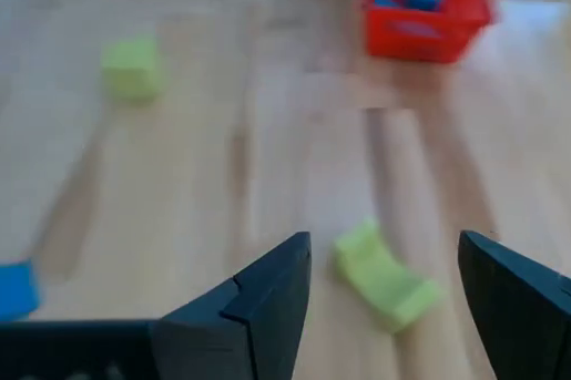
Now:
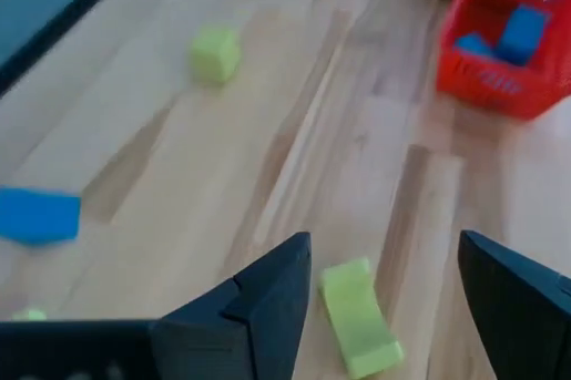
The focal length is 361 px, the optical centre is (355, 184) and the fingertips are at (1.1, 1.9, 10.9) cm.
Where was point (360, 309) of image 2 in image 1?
[380, 265]
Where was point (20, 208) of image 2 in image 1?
out of view
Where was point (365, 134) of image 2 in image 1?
[317, 111]
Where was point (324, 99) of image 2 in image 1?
[264, 88]
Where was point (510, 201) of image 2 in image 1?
[466, 135]
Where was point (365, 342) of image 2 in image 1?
[397, 292]
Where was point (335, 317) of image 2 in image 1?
[359, 280]
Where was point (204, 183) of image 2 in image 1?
[172, 200]
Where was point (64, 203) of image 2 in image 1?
[12, 273]
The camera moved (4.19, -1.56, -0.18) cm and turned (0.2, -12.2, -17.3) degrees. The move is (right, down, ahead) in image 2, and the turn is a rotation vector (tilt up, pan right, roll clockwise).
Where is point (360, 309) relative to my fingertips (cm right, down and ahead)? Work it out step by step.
In image 1: (380, 265)
Lens distortion: small
Without the rotation = (380, 265) rotated by (-0.2, 12.2, 17.3) degrees = (432, 284)
Shift in x = 432 - 360 = 72 px
Pixels from centre = 432 - 355 = 77 px
Depth = (focal length * move right - pixels from centre * move ahead) / shift = (361 * 4.19 - 77 * (-0.18)) / 72 = (1512.59 - (-13.86)) / 72 = 1526.45 / 72 = 21.2 cm
Right of the camera = (x - centre x) * depth / focal length = (360 - 355) * 21.2 / 361 = 0.3 cm
Down from the camera = (y - centre y) * depth / focal length = (309 - 184) * 21.2 / 361 = 7.3 cm
From the fingertips = (right, down, depth) - fingertips = (0.3, 7.3, 21.2) - (1.1, 1.9, 10.9) = (-0.8, 5.4, 10.3) cm
Between the fingers? no
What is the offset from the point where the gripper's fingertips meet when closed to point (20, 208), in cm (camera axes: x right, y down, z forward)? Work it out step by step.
In image 1: out of view, so can't triangulate
Depth ≈ 21.5 cm
Right of the camera ≈ -20.2 cm
Down from the camera ≈ 1.5 cm
From the fingertips = (right, down, depth) - fingertips = (-20.2, 1.5, 21.5) - (1.1, 1.9, 10.9) = (-21.3, -0.4, 10.6) cm
Between the fingers? no
